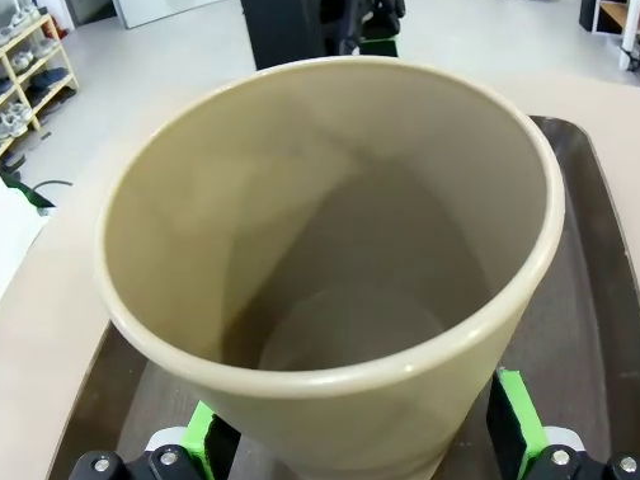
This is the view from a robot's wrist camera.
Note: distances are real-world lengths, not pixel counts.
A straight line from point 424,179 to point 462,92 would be 29 millimeters long.
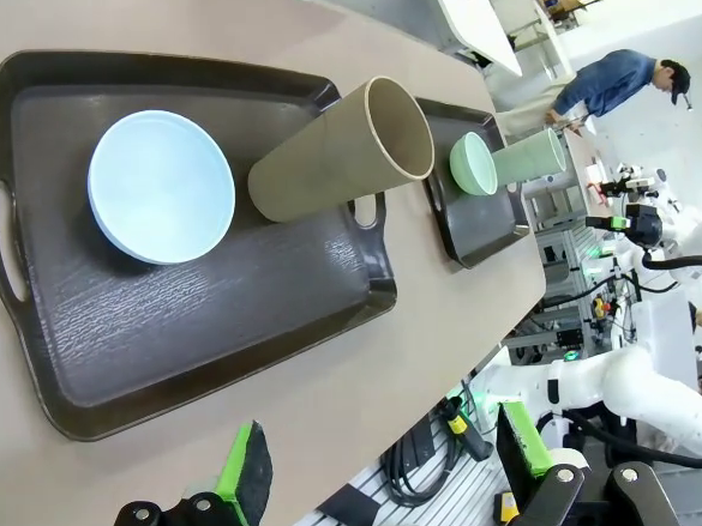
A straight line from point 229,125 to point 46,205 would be 209 millimeters long.
